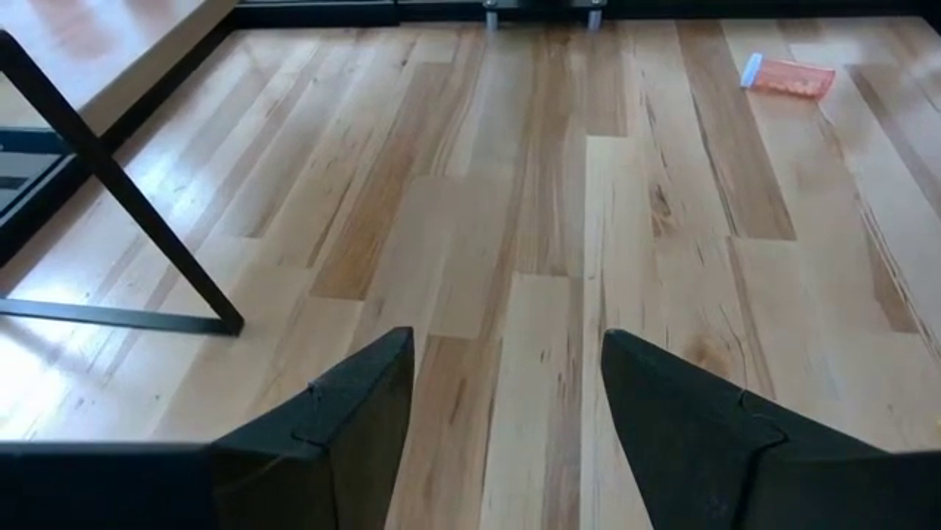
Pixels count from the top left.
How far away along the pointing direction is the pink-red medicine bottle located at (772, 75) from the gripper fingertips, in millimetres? The along-axis distance from the fingertips to the pink-red medicine bottle located at (772, 75) works out to 331 mm.
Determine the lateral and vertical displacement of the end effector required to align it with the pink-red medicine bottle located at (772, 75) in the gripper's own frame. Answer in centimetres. The alignment correction needed for the pink-red medicine bottle located at (772, 75) in the gripper's own frame is 23.9 cm right and 7.3 cm up.
